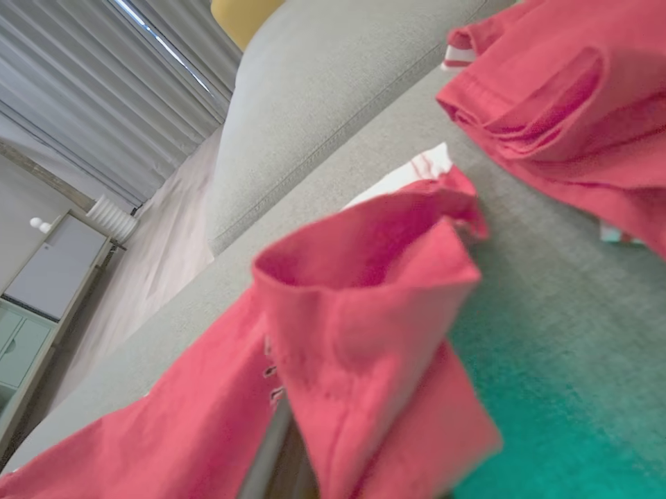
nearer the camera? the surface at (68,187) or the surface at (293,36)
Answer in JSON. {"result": "surface at (293,36)"}
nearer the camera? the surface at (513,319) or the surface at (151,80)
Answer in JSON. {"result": "surface at (513,319)"}
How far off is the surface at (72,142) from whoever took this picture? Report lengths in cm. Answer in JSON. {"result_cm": 328}
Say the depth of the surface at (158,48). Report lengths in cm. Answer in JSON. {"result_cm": 301}
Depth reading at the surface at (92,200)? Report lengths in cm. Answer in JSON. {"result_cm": 298}
